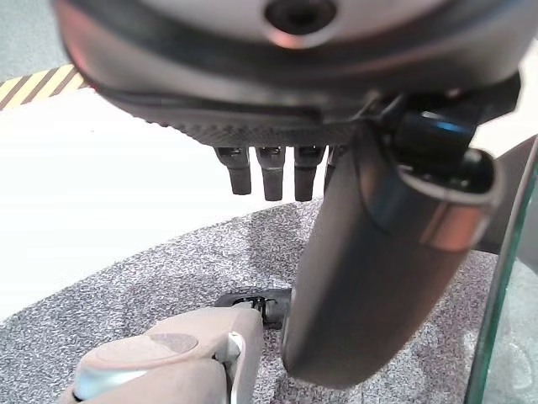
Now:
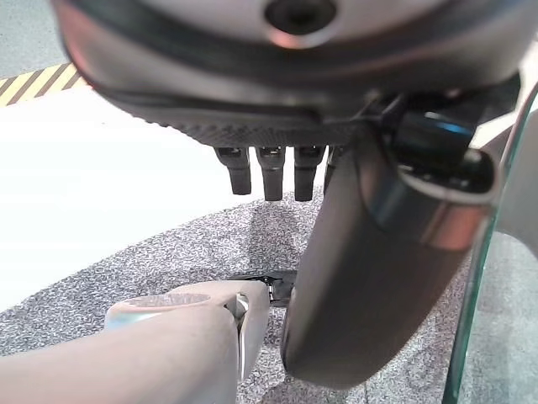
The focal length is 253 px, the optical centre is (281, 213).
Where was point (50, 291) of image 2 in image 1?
[33, 310]
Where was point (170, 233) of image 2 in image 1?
[159, 249]
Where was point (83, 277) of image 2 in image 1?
[68, 295]
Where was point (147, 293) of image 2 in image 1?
[134, 313]
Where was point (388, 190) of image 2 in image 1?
on the gripper
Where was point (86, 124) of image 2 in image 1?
[73, 132]
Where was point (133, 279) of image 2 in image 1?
[119, 298]
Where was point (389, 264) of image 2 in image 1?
on the gripper
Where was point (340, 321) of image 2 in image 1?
on the gripper
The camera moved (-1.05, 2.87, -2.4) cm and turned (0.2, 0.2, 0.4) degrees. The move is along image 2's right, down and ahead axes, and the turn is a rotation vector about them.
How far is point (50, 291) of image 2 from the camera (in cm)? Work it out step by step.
Same point in image 1: (33, 310)
Lens distortion: small
Corrected for the turn = (33, 310) rotated by (-0.2, -0.2, -0.4) degrees = (32, 313)
Shift in y = 313 - 291 = 22 px
Pixels from centre = 313 - 213 = 100 px
Depth = (focal length × move down - pixels from centre × move ahead) / shift = (253 × 2.87 - 100 × (-2.4)) / 22 = (726.11 - (-240)) / 22 = 966.11 / 22 = 43.9 cm
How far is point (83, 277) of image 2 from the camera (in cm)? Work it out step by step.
Same point in image 1: (68, 295)
Lens distortion: small
Corrected for the turn = (68, 295) rotated by (-0.2, -0.2, -0.4) degrees = (67, 298)
Shift in y = 298 - 277 = 21 px
Pixels from centre = 298 - 213 = 85 px
Depth = (focal length × move down - pixels from centre × move ahead) / shift = (253 × 2.87 - 85 × (-2.4)) / 21 = (726.11 - (-204)) / 21 = 930.11 / 21 = 44.3 cm
